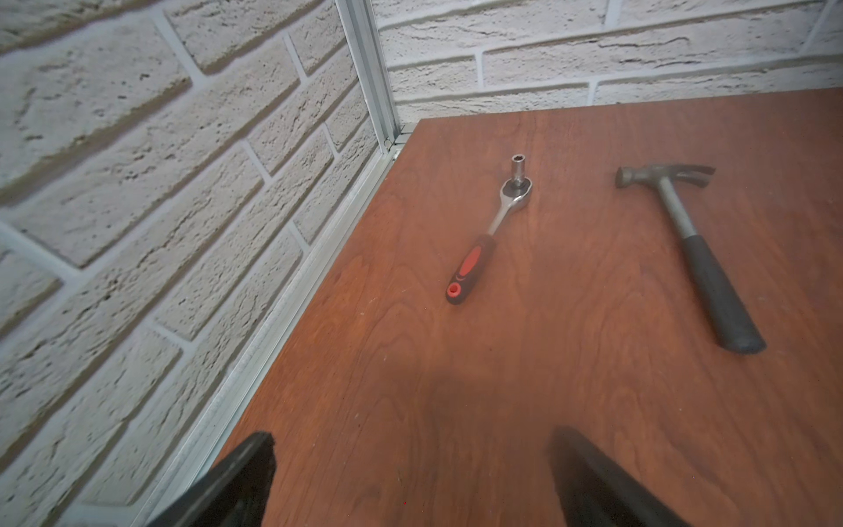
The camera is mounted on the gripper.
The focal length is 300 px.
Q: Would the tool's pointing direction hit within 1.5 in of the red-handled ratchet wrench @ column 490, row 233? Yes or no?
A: no
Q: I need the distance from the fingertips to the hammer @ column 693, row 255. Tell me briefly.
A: Around 9.1 in to the hammer @ column 693, row 255.
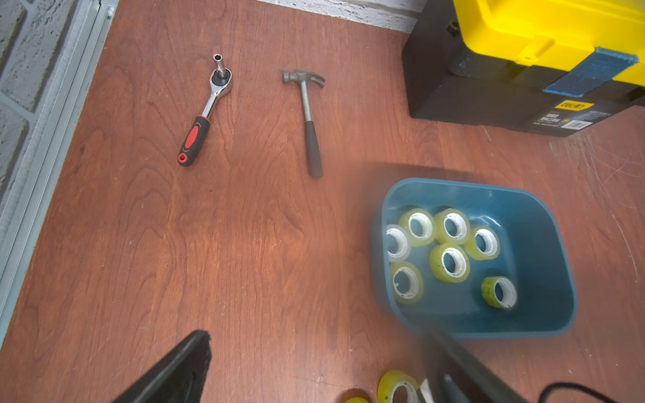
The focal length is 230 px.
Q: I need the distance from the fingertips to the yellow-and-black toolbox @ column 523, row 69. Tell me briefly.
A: Around 14.5 in to the yellow-and-black toolbox @ column 523, row 69.
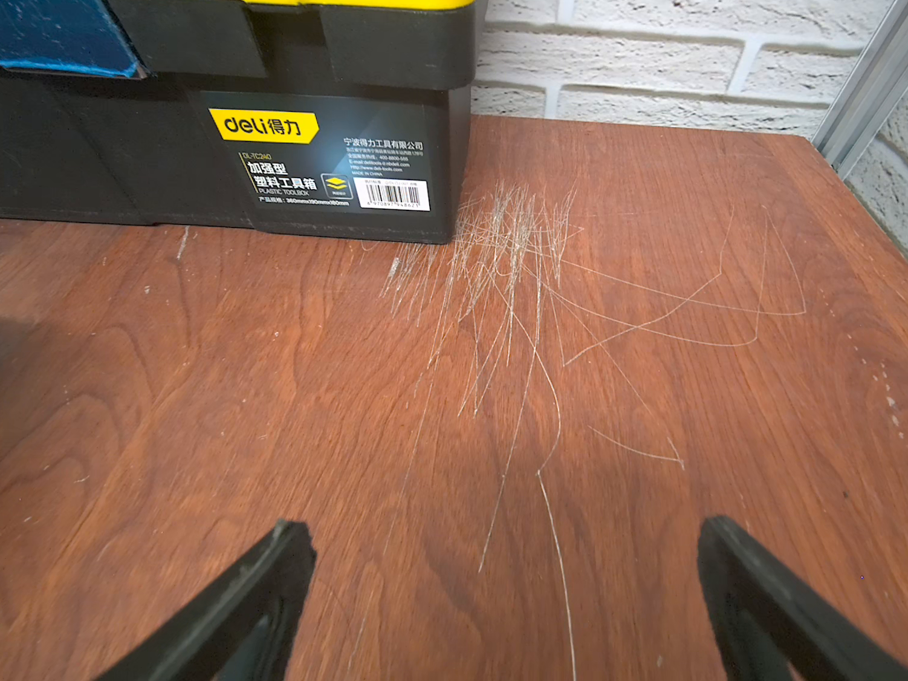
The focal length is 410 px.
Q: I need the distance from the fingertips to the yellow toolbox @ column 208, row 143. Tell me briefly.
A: Around 9.9 in to the yellow toolbox @ column 208, row 143.
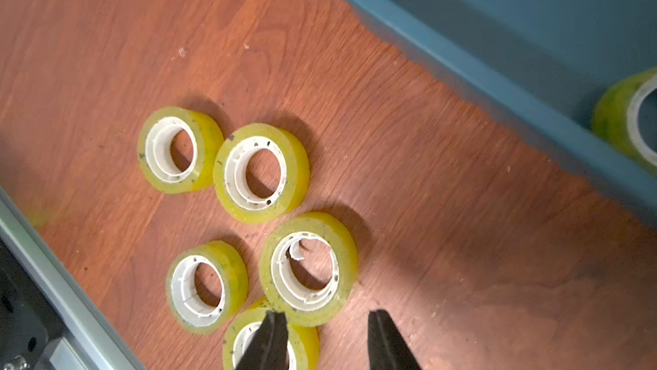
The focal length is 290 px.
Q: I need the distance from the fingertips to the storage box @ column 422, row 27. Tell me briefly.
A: Around 3.6 in to the storage box @ column 422, row 27.
